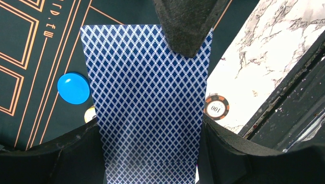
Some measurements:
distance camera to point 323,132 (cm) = 28
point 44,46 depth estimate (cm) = 26
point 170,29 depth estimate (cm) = 8
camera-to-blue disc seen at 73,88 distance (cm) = 27
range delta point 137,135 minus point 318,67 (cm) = -14
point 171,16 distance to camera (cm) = 7
